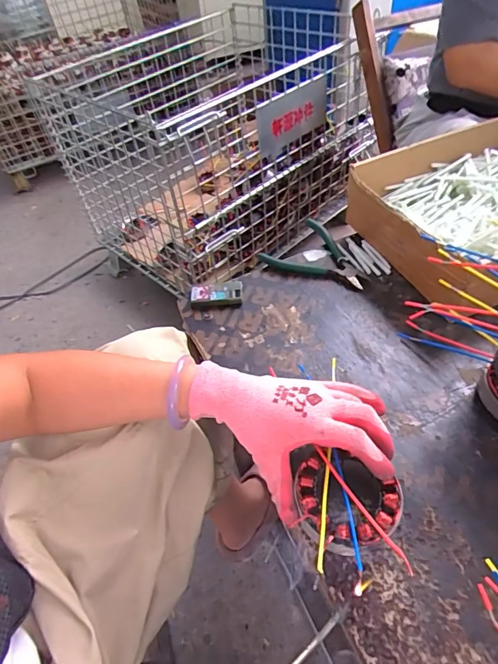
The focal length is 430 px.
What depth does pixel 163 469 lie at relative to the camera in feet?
1.520

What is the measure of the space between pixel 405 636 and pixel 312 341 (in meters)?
0.288

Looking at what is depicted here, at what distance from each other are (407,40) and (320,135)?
529mm

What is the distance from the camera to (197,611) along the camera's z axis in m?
0.819

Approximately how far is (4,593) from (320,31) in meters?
1.481

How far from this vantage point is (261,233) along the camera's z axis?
48.51 inches

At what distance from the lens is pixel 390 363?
0.478 metres

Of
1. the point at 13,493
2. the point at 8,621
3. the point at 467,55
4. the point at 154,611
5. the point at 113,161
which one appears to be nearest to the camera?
the point at 8,621

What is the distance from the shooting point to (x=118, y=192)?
129.6cm

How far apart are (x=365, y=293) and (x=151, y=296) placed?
97.7 centimetres

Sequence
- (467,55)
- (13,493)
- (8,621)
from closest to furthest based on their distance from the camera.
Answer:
(8,621) → (13,493) → (467,55)

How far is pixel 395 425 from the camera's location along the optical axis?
428 mm

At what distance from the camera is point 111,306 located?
143.2 cm

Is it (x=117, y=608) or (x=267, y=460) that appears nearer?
(x=267, y=460)

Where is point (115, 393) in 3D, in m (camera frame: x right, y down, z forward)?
(-0.124, 0.057, 0.397)

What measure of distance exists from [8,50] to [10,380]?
2602mm

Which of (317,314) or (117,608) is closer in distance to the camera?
(117,608)

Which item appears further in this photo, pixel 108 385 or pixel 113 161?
pixel 113 161

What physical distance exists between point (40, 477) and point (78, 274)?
4.127ft

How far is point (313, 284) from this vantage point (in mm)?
566

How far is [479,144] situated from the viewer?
2.032 ft

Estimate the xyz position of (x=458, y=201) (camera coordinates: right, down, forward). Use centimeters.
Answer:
(28.2, -17.6, 57.9)

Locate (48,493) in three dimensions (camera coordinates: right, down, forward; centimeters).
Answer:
(-19.6, 15.8, 42.1)
